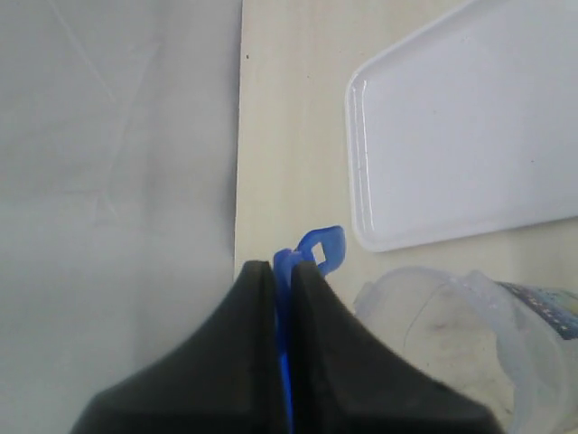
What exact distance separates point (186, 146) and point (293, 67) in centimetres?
18.6

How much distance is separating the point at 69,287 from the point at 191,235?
16.3 centimetres

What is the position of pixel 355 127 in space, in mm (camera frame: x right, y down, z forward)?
(71, -71, 460)

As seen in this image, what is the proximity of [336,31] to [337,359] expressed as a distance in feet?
1.637

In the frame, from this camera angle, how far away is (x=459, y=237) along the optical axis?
0.347 metres

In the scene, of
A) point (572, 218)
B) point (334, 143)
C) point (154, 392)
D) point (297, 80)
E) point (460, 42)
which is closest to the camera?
point (154, 392)

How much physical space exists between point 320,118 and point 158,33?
29.0 centimetres

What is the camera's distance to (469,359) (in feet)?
1.070

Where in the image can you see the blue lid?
(326, 247)

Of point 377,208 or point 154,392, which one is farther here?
point 377,208

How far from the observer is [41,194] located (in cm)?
50.6

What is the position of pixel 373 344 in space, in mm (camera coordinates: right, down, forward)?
(15, 26, 79)

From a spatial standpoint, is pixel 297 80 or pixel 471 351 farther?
pixel 297 80

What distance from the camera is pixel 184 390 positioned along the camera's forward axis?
0.061 meters

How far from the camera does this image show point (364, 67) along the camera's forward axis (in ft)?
1.505

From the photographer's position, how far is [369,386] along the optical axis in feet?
0.212

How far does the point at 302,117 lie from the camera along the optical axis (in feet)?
1.795

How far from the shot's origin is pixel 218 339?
8.0 centimetres
